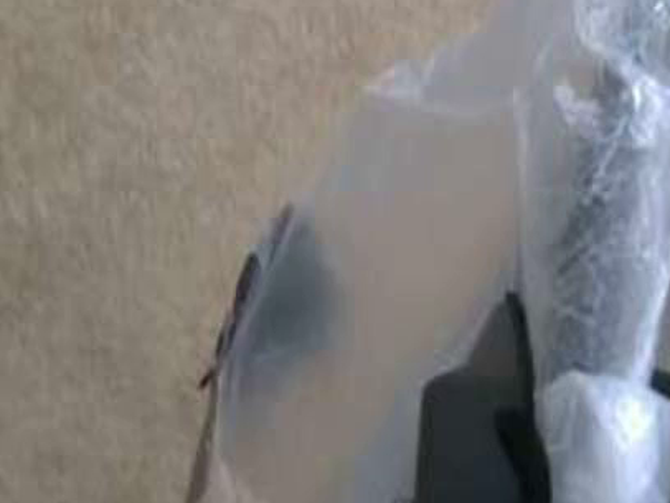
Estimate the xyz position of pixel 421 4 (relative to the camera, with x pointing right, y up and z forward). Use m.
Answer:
(0.067, 0.136, 0.606)

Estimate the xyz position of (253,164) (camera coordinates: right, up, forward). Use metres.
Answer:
(-0.048, 0.040, 0.523)

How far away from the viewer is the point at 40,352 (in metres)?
0.45

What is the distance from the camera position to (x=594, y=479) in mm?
98

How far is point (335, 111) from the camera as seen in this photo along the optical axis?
1.812 feet

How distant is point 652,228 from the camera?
110 mm

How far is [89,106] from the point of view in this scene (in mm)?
504

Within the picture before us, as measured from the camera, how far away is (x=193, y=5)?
54.9 cm

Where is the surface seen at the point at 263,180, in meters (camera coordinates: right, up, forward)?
(-0.042, 0.032, 0.521)

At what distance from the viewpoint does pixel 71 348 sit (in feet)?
1.49

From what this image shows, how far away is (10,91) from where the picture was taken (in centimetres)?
49.3

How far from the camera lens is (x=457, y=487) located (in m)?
0.10

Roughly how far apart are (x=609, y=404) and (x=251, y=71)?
0.46 metres
